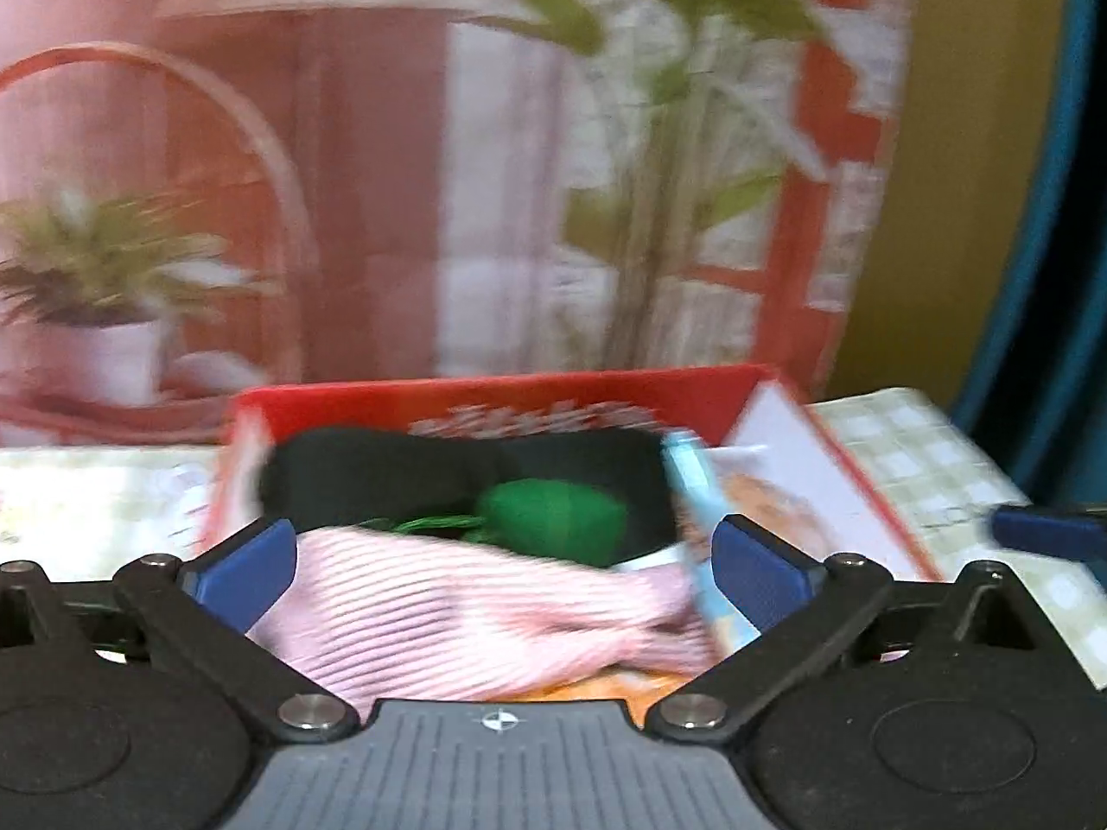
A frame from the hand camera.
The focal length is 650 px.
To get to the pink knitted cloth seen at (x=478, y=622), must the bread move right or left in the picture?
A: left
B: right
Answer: A
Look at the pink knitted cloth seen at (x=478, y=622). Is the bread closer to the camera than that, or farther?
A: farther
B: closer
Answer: A
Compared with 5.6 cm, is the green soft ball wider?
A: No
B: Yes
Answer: A
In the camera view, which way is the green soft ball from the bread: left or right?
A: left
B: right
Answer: A
